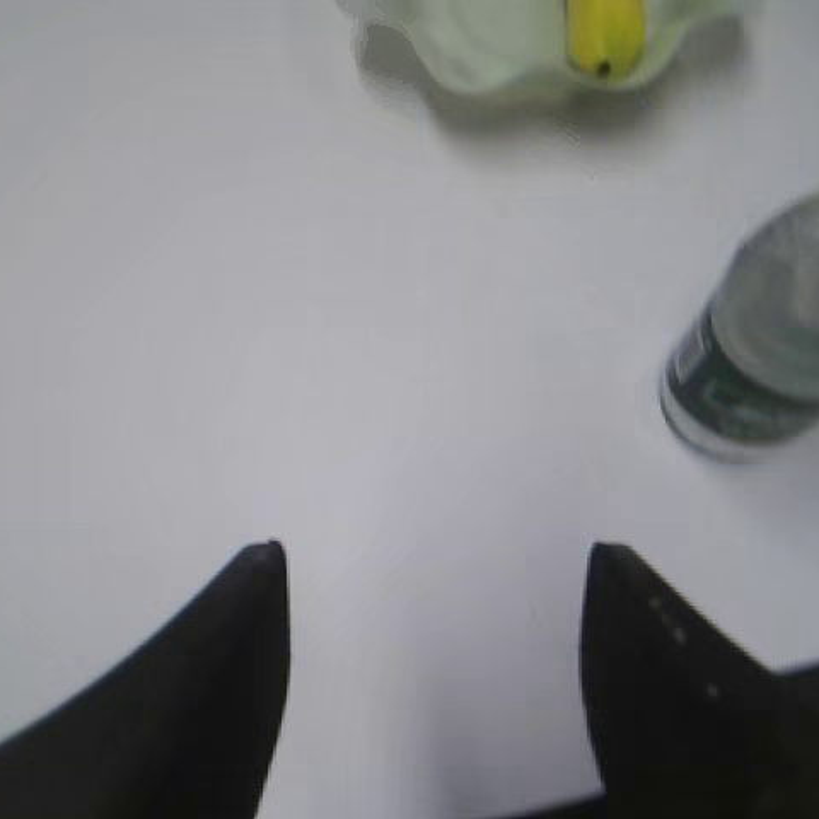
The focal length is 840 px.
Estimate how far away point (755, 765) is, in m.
0.068
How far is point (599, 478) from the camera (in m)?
0.332
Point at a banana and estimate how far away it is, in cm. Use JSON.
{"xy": [604, 31], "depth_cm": 35.5}
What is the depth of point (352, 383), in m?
0.352
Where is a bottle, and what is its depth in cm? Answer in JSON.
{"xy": [809, 307], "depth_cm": 23.2}
